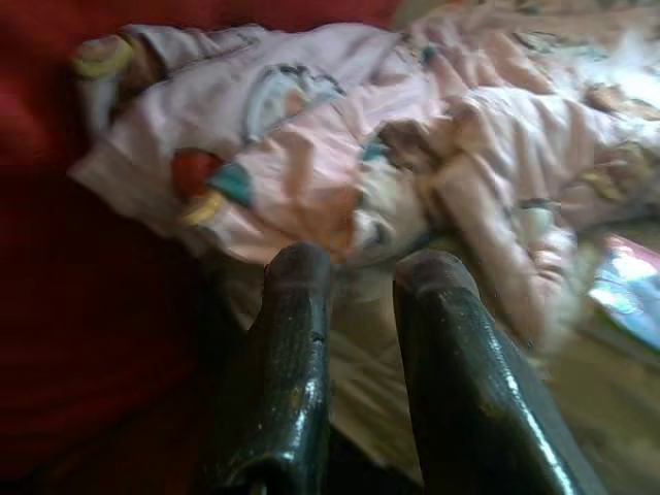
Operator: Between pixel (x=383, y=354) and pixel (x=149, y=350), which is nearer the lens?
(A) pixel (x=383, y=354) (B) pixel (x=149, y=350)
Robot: A
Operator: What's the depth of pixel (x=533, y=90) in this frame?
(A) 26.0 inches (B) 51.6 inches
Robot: A
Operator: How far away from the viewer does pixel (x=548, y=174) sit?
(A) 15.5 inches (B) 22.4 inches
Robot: A
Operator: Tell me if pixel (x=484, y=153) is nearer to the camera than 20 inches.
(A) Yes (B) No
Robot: A
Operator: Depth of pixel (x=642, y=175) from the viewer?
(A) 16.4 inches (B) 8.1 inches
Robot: A
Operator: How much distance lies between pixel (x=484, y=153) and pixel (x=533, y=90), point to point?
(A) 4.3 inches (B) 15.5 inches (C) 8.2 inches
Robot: B
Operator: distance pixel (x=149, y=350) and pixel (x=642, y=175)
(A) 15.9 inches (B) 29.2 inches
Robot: B
